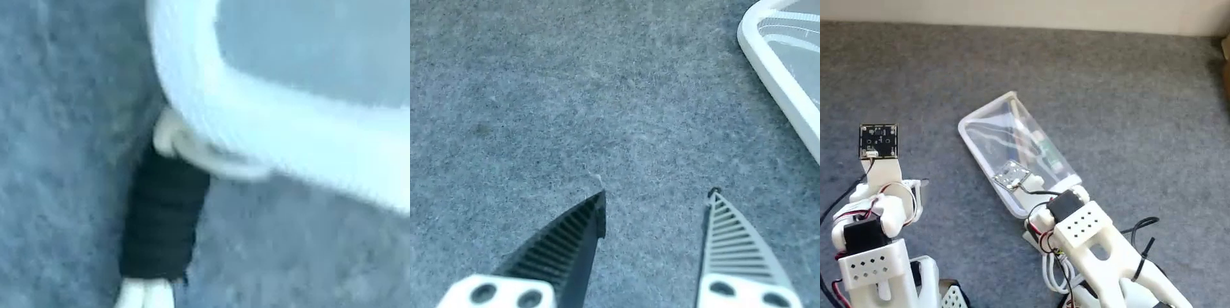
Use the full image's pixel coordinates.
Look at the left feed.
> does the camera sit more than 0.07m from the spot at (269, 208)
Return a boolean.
true
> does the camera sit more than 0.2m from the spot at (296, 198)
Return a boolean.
false
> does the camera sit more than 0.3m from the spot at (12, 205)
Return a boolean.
false
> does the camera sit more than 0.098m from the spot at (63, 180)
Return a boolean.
true
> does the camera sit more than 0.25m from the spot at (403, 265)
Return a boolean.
false
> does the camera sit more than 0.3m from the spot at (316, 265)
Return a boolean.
false
